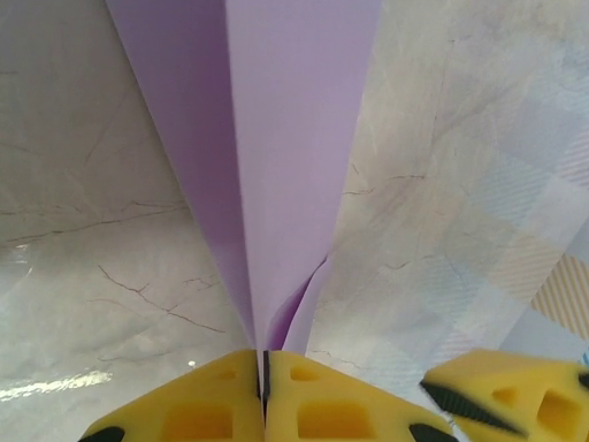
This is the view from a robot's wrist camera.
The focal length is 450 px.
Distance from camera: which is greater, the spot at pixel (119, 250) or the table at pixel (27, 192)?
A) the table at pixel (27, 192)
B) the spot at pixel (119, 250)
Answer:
B) the spot at pixel (119, 250)
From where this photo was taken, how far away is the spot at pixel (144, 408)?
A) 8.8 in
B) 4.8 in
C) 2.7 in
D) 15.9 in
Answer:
C) 2.7 in
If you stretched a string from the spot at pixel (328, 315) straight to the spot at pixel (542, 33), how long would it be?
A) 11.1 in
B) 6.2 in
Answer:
B) 6.2 in
